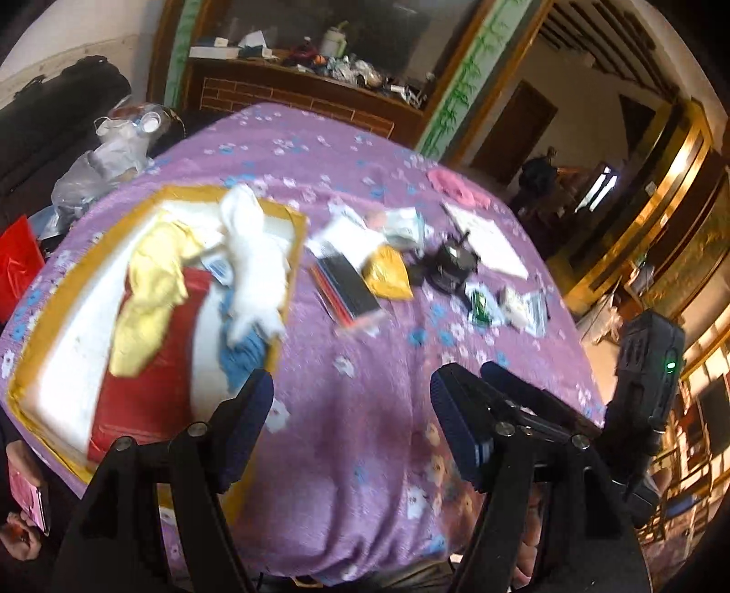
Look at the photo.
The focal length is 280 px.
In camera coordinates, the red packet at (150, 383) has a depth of 13.9 cm.
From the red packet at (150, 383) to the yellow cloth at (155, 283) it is 6.7 cm.
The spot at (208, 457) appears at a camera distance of 6.4 cm.
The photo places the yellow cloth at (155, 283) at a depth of 15.7 cm.
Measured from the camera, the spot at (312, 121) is 63.9 cm away.
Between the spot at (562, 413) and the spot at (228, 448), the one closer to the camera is the spot at (228, 448).
